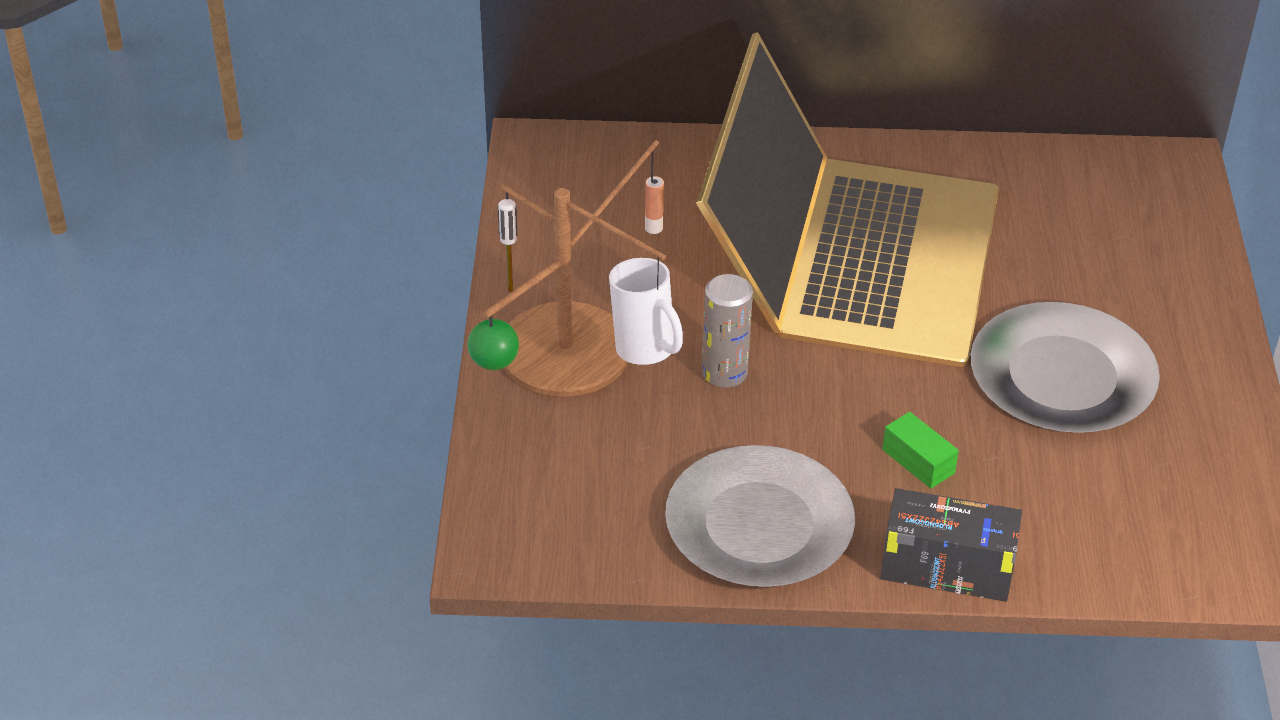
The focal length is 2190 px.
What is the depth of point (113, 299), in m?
3.687
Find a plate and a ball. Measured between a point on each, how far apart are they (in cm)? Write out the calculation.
Plate: pixel (1065, 367), depth ≈ 253.4 cm
Ball: pixel (493, 344), depth ≈ 239.2 cm
Gap across the image ≈ 65.2 cm
Depth gap = 253.4 - 239.2 = 14.2 cm
Distance = sqrt(gap across the image^2 + depth gap^2) = sqrt(65.2^2 + 14.2^2) = 66.7 cm
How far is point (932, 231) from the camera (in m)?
2.694
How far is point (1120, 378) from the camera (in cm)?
252.0
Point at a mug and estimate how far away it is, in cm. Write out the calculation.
Location: (643, 312)
Edge pixels: (641, 258), (651, 363)
Apparent size = sqrt((651 - 641)^2 + (363 - 258)^2) = 105 px
Real size ≈ 11.5 cm
Distance from the camera = focal length * real size / apparent size = 2190 * 11.5 / 105 = 239.9 cm
